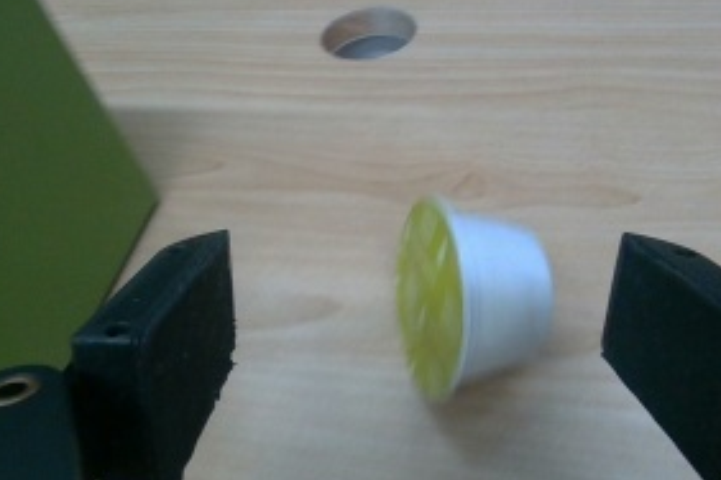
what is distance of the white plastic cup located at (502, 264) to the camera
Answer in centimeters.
14 centimetres

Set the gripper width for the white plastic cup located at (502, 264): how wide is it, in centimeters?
4 centimetres

